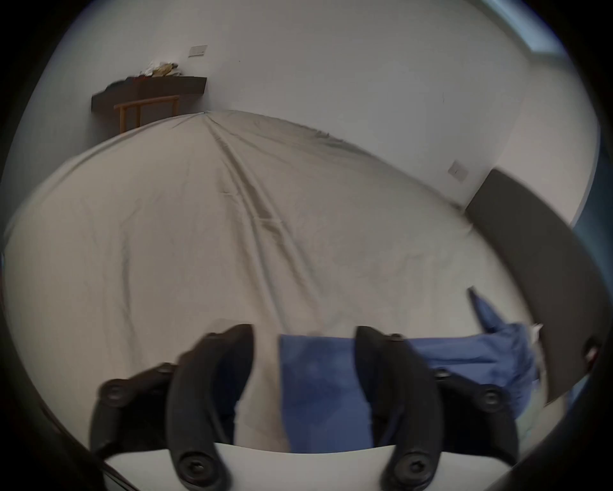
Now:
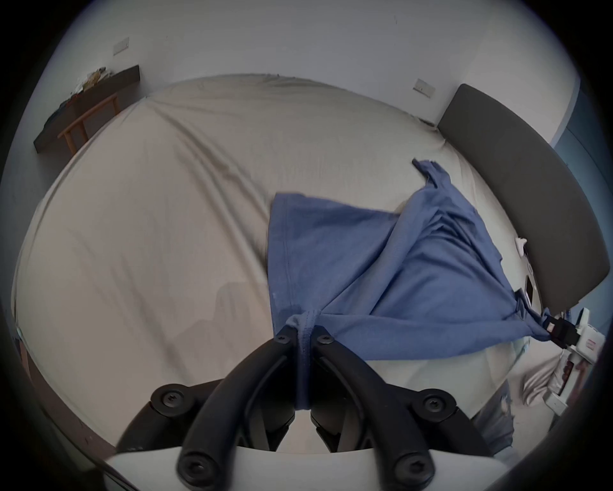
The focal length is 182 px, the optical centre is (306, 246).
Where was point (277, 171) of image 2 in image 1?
[320, 235]
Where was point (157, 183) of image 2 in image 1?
[190, 204]
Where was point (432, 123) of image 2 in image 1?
[461, 205]
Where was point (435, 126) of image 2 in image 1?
[463, 209]
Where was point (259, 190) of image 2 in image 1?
[300, 253]
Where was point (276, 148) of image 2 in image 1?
[321, 209]
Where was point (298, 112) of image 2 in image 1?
[345, 177]
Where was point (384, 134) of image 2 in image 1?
[421, 215]
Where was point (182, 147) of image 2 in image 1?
[226, 176]
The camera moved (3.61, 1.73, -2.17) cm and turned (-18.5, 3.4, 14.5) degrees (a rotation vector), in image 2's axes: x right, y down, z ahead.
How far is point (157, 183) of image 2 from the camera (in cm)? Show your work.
Same point in image 1: (190, 204)
Lens distortion: too large to triangulate
Estimated depth ≈ 21.0 cm
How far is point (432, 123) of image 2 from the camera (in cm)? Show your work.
Same point in image 1: (461, 205)
Lens distortion: too large to triangulate
Estimated depth ≈ 100.2 cm
